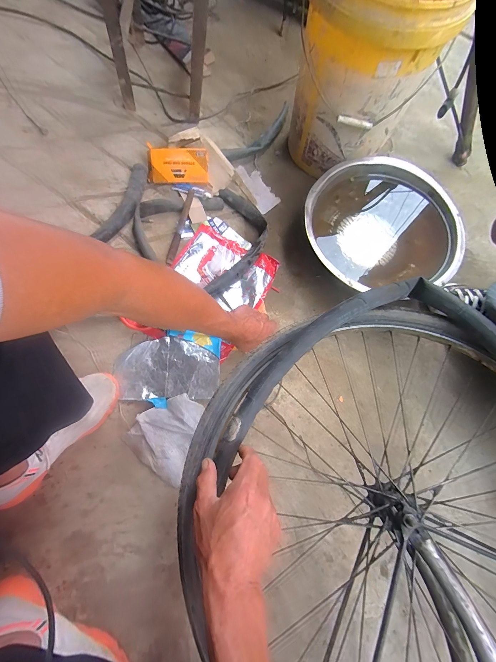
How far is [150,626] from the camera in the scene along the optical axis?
1.534 ft

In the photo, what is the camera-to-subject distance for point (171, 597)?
0.480 m

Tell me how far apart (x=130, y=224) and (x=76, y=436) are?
473 millimetres

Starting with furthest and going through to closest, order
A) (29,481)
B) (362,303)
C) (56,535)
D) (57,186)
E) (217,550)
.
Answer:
(57,186), (56,535), (29,481), (362,303), (217,550)

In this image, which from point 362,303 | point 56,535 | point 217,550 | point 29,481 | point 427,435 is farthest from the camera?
point 427,435

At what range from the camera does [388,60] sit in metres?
0.523

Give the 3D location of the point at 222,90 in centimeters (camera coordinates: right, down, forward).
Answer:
(-8.1, -76.4, 86.9)

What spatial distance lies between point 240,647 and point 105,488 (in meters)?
0.392

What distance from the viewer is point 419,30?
18.92 inches

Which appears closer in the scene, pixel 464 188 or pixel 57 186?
pixel 57 186

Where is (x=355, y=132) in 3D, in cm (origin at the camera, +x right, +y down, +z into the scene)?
(25.8, -47.6, 65.5)

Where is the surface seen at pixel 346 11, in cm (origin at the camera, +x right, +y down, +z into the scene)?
(17.6, -56.9, 48.8)

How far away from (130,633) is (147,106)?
118.4cm

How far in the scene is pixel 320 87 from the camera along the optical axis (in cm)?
60.7

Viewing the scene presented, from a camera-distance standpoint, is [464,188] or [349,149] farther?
[464,188]

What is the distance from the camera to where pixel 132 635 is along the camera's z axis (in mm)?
463

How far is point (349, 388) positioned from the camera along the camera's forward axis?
615mm

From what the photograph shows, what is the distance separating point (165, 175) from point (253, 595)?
0.801 metres

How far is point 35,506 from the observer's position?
0.499m

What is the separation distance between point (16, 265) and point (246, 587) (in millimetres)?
335

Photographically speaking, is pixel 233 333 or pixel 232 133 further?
pixel 232 133

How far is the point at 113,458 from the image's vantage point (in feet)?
1.737

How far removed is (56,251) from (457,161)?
3.991 ft
